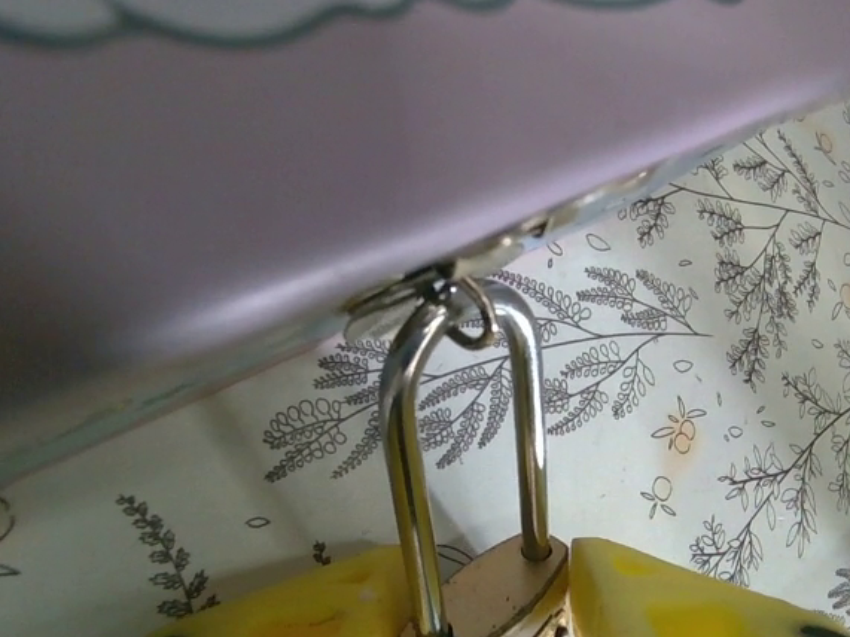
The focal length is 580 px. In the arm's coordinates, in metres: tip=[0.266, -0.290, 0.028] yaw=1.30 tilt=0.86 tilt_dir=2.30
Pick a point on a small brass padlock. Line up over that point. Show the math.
Small brass padlock: pixel (499, 610)
Where the gripper would land: (492, 570)
Offset right in the picture ≈ -0.006 m
Offset up in the picture ≈ -0.004 m
Picture right, in the arm's axes = (cos(yaw), sin(yaw)) = (cos(1.30), sin(1.30)) = (0.267, 0.964)
Picture up, in the arm's axes = (-sin(yaw), cos(yaw)) = (-0.964, 0.267)
Move = offset right * picture right + offset up * picture up = -0.006 * (0.267, 0.964) + (-0.004) * (-0.964, 0.267) = (0.002, -0.007) m
New position = tip + move = (0.266, -0.290) + (0.002, -0.007) = (0.268, -0.297) m
Length of the move = sqrt(0.002^2 + (-0.007)^2) = 0.007 m
Lined up before moving (within 0.02 m)? 0.007 < 0.02, so yes
